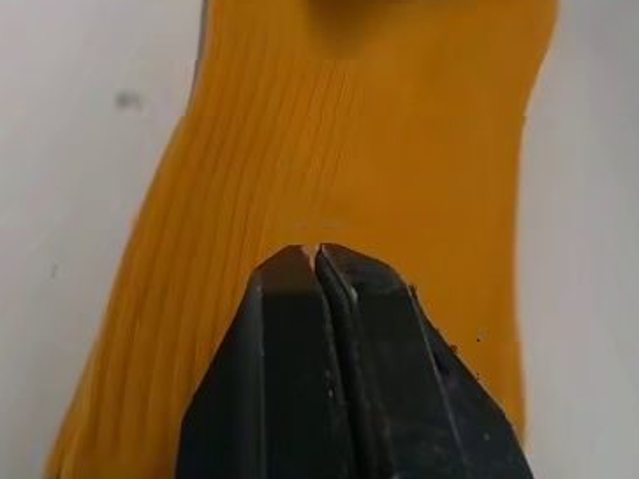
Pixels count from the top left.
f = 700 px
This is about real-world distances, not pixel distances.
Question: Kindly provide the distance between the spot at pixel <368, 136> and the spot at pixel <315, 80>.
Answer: 2.0 cm

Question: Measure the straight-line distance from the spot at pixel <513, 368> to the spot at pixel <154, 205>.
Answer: 7.7 cm

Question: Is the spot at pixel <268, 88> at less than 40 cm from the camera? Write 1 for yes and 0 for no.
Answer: 1

